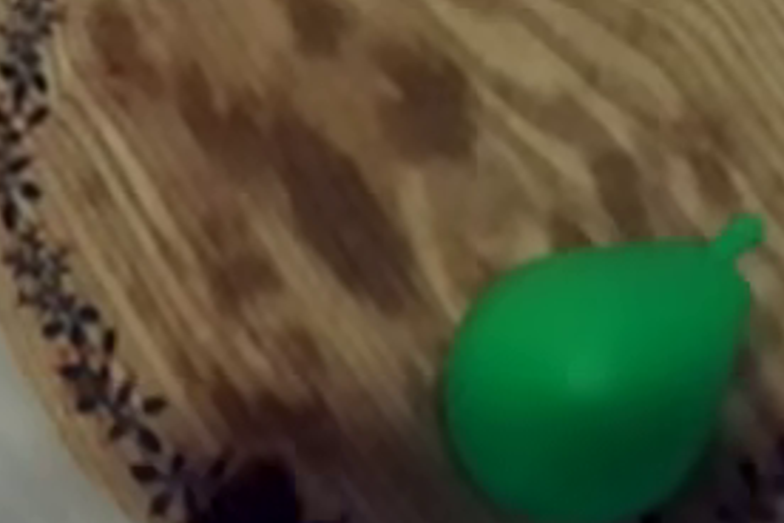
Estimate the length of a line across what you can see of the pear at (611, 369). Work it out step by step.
True size ≈ 6.9 cm
Endpoints: (586, 249), (642, 513)
Size in the image = √((642 - 586)² + (513 - 249)²) = 270 px
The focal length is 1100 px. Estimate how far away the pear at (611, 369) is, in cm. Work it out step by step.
Depth = focal length · true size / size in the image = 1100 · 6.9 / 270 = 28.1 cm
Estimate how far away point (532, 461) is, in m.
0.260
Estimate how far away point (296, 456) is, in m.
0.312
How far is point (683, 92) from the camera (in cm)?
31.0
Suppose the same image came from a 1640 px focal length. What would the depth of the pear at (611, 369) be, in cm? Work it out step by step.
Depth = focal length · true size / size in the image = 1640 · 6.9 / 270 = 41.9 cm
